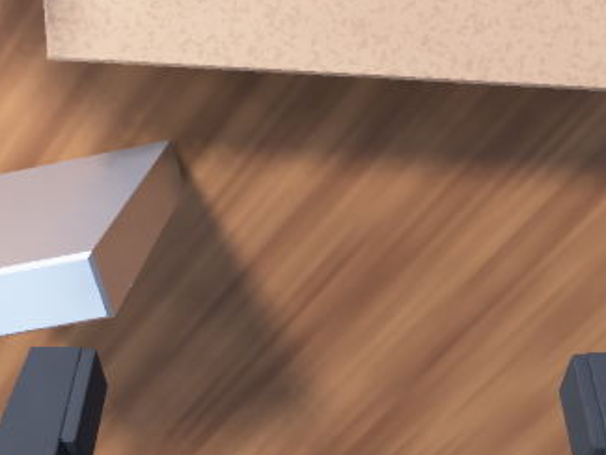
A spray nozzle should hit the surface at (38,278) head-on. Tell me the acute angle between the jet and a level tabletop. 90 deg
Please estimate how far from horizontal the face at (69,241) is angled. 90 deg
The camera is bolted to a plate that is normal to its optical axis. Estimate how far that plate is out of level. 21 deg
